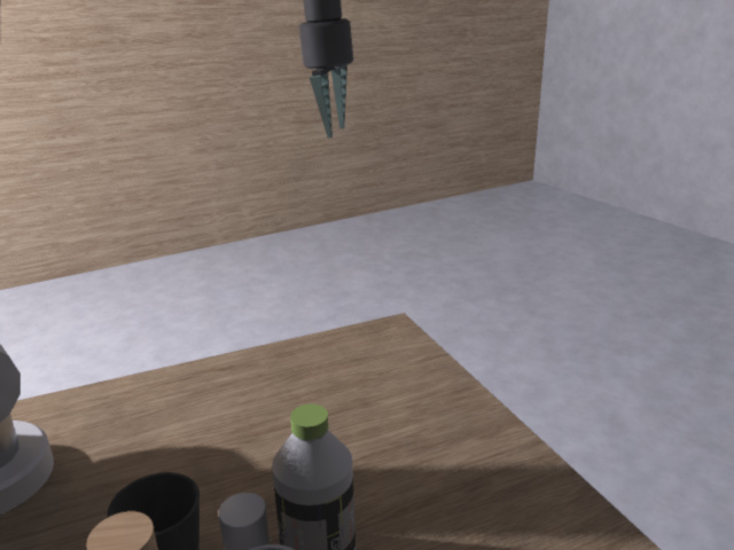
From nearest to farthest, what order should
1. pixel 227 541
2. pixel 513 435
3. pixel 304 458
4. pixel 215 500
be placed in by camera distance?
pixel 304 458 < pixel 227 541 < pixel 215 500 < pixel 513 435

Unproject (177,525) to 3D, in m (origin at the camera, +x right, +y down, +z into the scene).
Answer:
(-0.151, 0.199, 0.509)

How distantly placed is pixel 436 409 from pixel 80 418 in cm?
43.2

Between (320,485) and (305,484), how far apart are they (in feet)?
0.039

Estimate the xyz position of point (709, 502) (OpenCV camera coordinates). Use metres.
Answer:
(0.836, 0.556, 1.565)

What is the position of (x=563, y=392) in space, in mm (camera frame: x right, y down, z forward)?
(613, 367, 1999)

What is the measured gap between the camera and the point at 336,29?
76.7 cm

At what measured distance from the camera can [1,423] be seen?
2.104 ft

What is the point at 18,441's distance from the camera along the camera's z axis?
685mm

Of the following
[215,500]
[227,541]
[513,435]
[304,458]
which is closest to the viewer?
[304,458]

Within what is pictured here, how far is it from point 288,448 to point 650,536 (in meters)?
1.278

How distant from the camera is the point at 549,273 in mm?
2825

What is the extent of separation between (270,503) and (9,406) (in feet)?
0.881

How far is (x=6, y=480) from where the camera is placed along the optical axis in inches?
24.81

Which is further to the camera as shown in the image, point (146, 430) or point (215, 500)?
point (146, 430)

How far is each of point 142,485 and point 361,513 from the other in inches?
8.22

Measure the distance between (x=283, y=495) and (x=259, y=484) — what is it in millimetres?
163

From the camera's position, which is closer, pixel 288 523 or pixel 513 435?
pixel 288 523

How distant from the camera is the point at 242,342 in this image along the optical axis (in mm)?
2325

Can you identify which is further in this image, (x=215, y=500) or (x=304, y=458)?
(x=215, y=500)

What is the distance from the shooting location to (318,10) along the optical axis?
0.763 meters

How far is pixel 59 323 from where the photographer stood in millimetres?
2483

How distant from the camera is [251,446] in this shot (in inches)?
28.52
